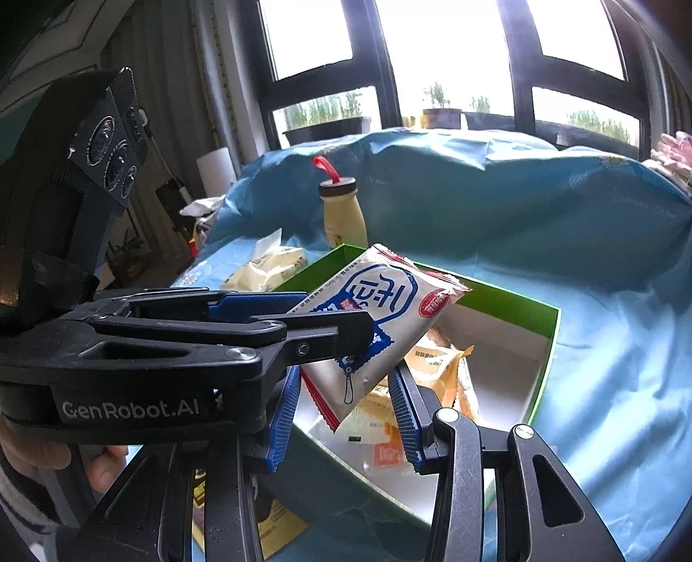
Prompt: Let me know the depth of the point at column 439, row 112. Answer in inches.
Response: Approximately 36.1 in

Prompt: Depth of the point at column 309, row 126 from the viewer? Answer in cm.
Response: Approximately 116.0 cm

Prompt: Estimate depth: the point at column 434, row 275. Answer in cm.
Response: Approximately 13.0 cm

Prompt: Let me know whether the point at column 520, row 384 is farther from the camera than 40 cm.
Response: No

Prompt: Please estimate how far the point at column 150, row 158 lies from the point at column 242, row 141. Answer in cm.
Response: Approximately 91.2 cm

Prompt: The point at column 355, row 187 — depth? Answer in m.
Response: Approximately 0.389 m

